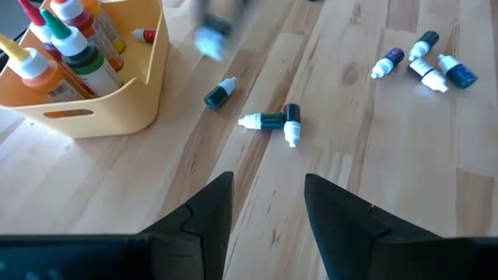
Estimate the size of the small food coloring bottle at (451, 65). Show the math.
True size ≈ 5.1 cm
Edges: (440, 54), (470, 85)
Apparent size = √((470 - 440)² + (85 - 54)²) = 43 px
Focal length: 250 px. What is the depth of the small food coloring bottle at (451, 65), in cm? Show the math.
Distance from the camera = focal length · true size / apparent size = 250 · 5.1 / 43 = 29.7 cm
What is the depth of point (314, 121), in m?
0.289
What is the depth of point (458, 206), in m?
0.233
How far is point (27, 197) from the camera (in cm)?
27.1
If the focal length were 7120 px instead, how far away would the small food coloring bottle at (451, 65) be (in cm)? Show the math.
Distance from the camera = focal length · true size / apparent size = 7120 · 5.1 / 43 = 844.5 cm
